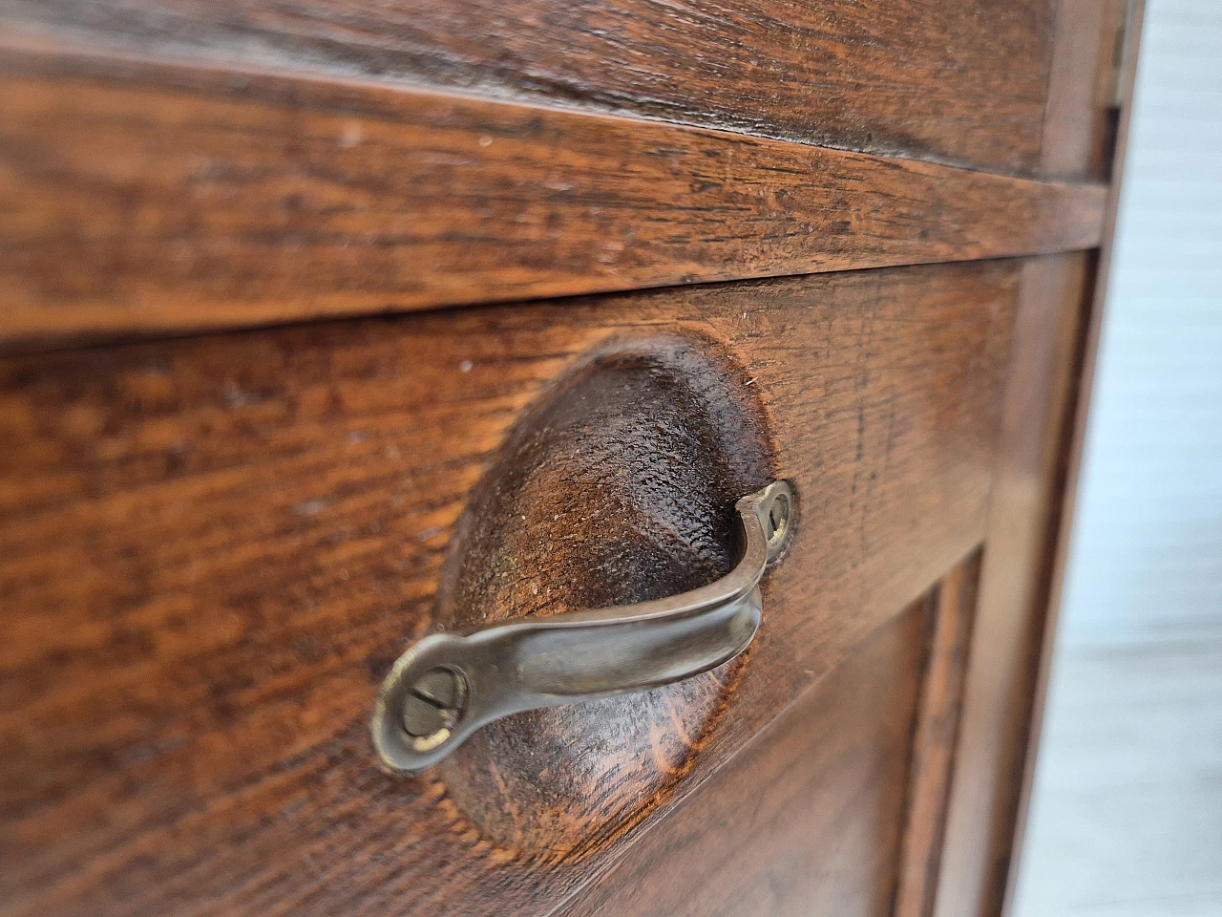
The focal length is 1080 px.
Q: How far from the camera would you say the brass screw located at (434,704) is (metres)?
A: The brass screw located at (434,704) sits about 0.125 m away.
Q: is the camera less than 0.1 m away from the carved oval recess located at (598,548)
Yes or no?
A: No.
